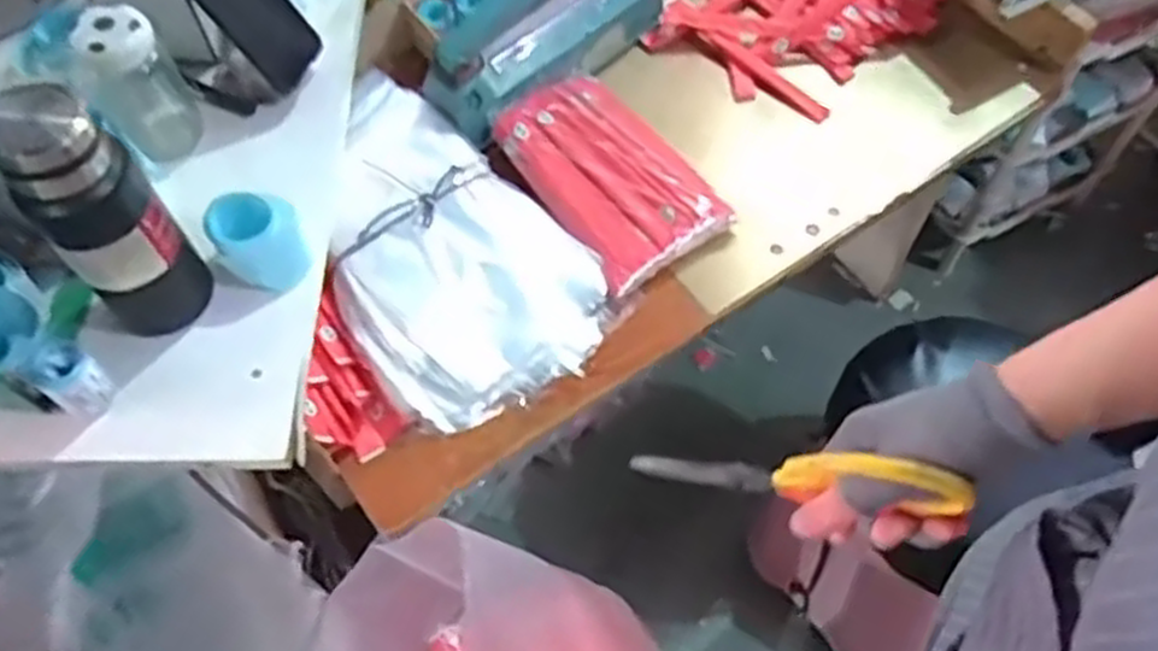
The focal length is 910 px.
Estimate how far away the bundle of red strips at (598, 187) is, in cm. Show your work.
Opposite edges: (544, 86), (677, 259)
Physical size: about 23.0 cm
Size in the image = sqrt((677 - 544)^2 + (259 - 86)^2) = 218 px
Depth = focal length * physical size / size in the image = 910 * 23.0 / 218 = 96.0 cm
